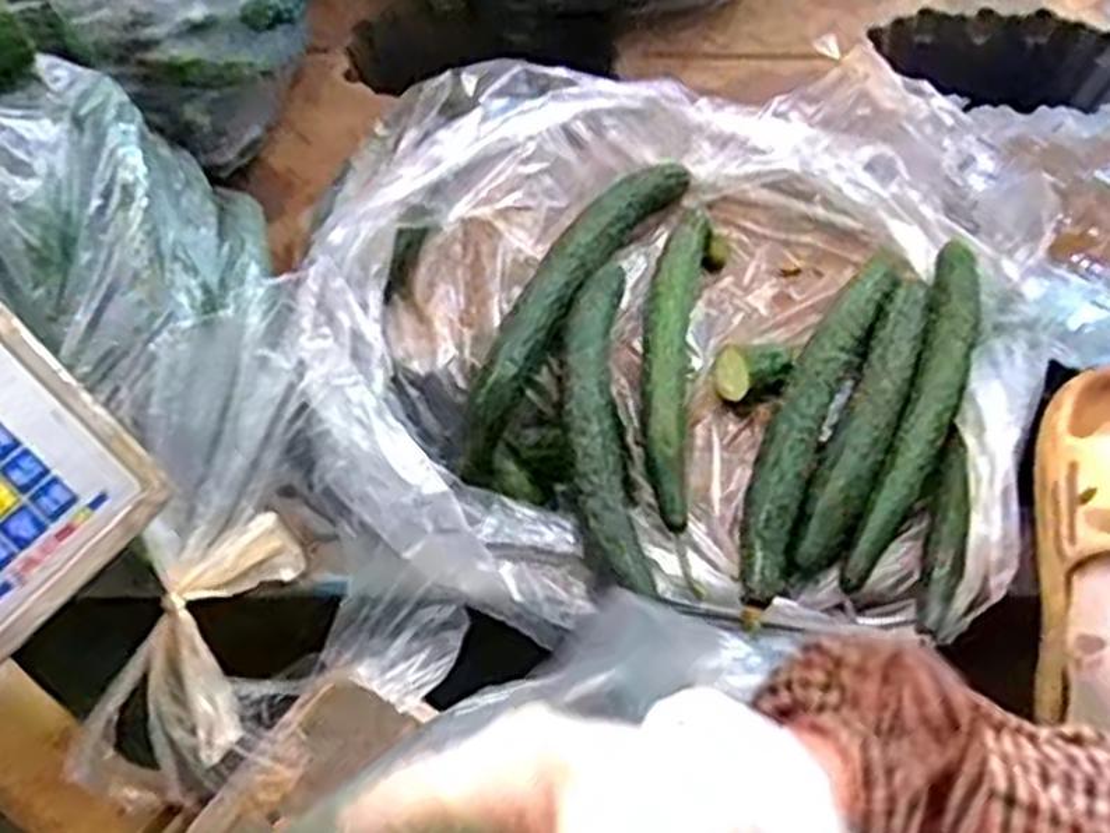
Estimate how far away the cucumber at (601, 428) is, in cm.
66.1
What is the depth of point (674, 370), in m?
0.680
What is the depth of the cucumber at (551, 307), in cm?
72.6
